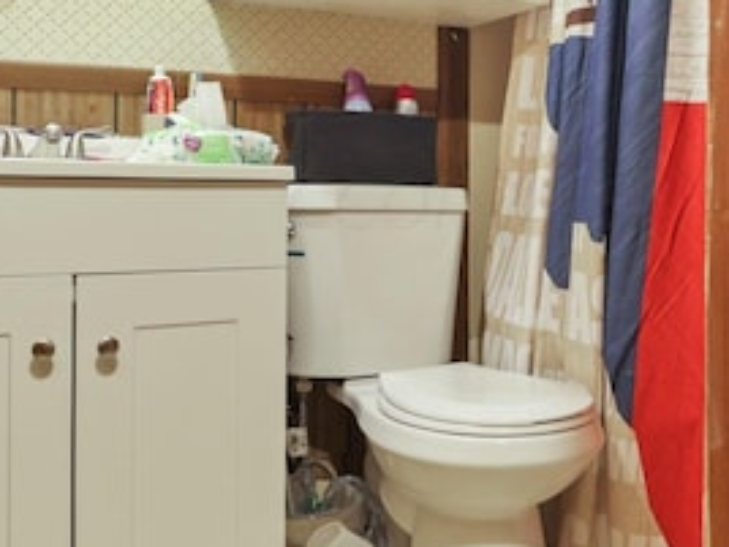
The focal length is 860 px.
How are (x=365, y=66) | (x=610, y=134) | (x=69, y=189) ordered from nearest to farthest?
(x=69, y=189) → (x=610, y=134) → (x=365, y=66)

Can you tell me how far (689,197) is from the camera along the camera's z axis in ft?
4.60

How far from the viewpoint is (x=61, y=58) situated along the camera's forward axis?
1615mm

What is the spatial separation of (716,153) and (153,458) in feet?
3.43

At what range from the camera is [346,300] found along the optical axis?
1.65m

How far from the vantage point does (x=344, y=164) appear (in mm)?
1682

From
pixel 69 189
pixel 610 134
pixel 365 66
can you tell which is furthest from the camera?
pixel 365 66

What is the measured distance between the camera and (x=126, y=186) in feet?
4.25

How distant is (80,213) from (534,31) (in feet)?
3.24

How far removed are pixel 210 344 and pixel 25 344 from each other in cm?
26

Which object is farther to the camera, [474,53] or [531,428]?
[474,53]

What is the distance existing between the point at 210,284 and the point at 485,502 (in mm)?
544

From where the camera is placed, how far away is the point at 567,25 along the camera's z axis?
160cm

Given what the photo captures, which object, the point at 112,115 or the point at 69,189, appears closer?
the point at 69,189

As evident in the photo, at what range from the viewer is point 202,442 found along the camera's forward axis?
136 centimetres

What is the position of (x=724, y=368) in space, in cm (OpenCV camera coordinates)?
(21, 5, 48)

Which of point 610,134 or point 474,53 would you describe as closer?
point 610,134

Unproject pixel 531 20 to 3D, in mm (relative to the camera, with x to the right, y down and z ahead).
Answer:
(356, -537, 1757)

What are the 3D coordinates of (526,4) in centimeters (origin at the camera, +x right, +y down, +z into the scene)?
(33, -55, 169)

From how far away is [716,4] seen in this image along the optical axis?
474 millimetres

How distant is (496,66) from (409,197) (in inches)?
20.7

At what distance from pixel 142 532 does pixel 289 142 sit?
0.78 meters

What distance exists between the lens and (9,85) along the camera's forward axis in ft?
5.21
